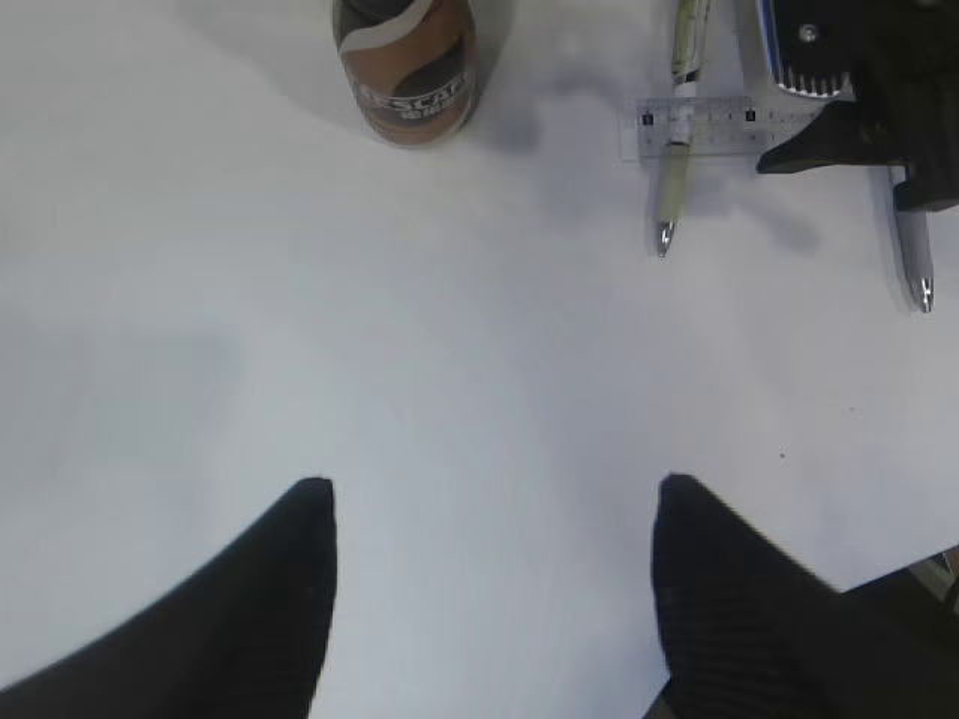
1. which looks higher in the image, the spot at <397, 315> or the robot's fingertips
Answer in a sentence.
In the image, the spot at <397, 315> appears higher than the robot's fingertips.
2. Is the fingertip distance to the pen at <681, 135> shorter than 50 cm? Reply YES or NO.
YES
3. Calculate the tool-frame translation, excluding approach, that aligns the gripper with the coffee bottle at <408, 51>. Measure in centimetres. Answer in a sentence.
Move the gripper 3.0 cm left and 7.3 cm up.
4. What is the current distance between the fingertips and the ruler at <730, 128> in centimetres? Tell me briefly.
Around 30.5 cm, I'd say.
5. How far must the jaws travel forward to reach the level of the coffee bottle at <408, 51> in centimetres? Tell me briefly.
Around 18.8 cm to go.
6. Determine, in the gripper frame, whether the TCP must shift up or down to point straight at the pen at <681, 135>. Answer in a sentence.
For pointing at the pen at <681, 135>, the required vertical shift in the tool frame is up.
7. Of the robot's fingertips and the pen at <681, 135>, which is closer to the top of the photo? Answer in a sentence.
The pen at <681, 135> is closer to the top edge than the robot's fingertips.
